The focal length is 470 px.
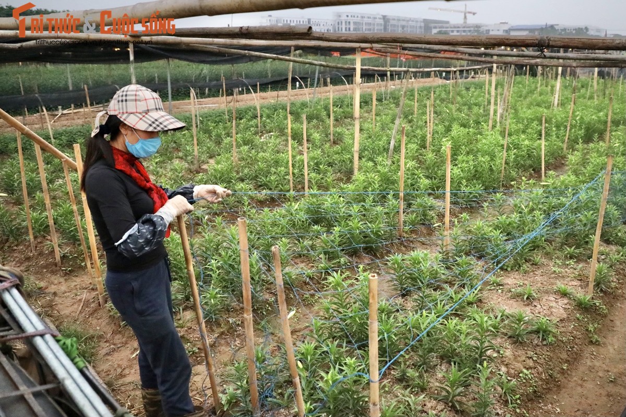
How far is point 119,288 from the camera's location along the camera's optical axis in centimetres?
243

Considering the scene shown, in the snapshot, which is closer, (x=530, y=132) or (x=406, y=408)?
(x=406, y=408)

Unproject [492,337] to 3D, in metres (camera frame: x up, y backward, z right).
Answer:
(-1.09, -3.99, 1.52)

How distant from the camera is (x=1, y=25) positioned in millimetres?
3383

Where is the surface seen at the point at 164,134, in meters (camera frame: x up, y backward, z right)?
(1.67, -10.67, -3.37)

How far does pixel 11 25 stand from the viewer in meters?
3.32

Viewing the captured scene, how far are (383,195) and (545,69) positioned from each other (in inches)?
711

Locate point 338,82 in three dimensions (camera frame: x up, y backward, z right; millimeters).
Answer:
(6254, -23297, 1277)

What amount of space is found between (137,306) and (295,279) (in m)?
2.52

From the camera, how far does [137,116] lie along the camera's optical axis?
7.48 feet

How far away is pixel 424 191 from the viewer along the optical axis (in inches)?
257

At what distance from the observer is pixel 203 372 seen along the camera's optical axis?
12.3 feet

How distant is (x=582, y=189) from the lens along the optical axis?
654cm

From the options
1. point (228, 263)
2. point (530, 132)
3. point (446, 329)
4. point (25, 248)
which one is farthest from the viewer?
point (530, 132)

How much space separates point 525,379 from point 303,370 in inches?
68.4

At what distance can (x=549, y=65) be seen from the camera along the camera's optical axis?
4762mm

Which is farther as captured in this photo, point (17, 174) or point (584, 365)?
point (17, 174)

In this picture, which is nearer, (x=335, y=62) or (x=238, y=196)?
(x=238, y=196)

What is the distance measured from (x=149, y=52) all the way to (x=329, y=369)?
7167 mm

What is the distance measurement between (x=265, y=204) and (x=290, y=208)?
3.18 ft

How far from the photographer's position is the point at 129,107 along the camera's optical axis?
2.28 meters

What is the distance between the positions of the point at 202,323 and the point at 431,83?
22.8 metres

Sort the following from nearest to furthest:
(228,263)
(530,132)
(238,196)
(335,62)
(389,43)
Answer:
1. (389,43)
2. (228,263)
3. (238,196)
4. (530,132)
5. (335,62)
